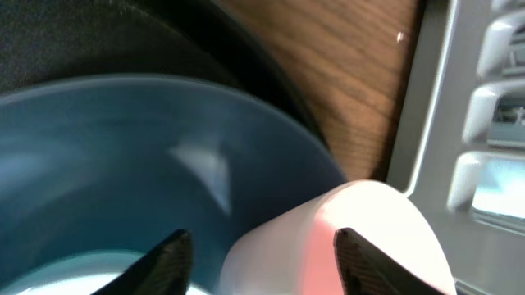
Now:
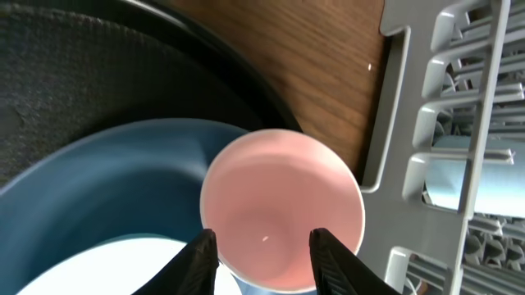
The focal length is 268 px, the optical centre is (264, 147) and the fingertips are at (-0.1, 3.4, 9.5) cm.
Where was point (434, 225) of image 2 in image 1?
[498, 251]
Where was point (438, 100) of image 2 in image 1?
[500, 80]
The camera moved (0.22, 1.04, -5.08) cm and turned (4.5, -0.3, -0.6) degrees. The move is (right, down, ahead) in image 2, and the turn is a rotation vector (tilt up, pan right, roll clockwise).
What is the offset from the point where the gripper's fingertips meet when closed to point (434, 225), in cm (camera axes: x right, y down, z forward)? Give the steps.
Same point in image 1: (498, 251)
Lens distortion: small
Without the rotation = (498, 251) rotated by (-4.5, 0.3, 0.6) degrees = (508, 279)
Parallax in x = 508 - 434 = 74 px
Pixels from centre = 508 - 264 = 244 px
Depth = (focal length * move right - pixels from centre * move ahead) / parallax = (268 * 0.22 - 244 * (-5.08)) / 74 = (58.96 - (-1239.52)) / 74 = 1298.48 / 74 = 17.5 cm
Right of the camera: about 11.2 cm
Down from the camera: about 5.2 cm
Offset = (right, down, depth) - fingertips = (11.2, 5.2, 17.5) - (-0.1, 3.4, 9.5) = (11.3, 1.8, 8.0) cm
Between the fingers? no
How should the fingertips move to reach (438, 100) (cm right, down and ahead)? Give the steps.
Same point in image 1: (500, 80)
Lens distortion: small
Without the rotation = (500, 80) rotated by (-4.5, 0.3, 0.6) degrees = (499, 104)
Parallax in x = 499 - 438 = 61 px
Pixels from centre = 499 - 264 = 235 px
Depth = (focal length * move right - pixels from centre * move ahead) / parallax = (268 * 0.22 - 235 * (-5.08)) / 61 = (58.96 - (-1193.8)) / 61 = 1252.76 / 61 = 20.5 cm
Right of the camera: about 13.5 cm
Down from the camera: about -3.7 cm
Offset = (right, down, depth) - fingertips = (13.5, -3.7, 20.5) - (-0.1, 3.4, 9.5) = (13.6, -7.1, 11.0) cm
Between the fingers? no
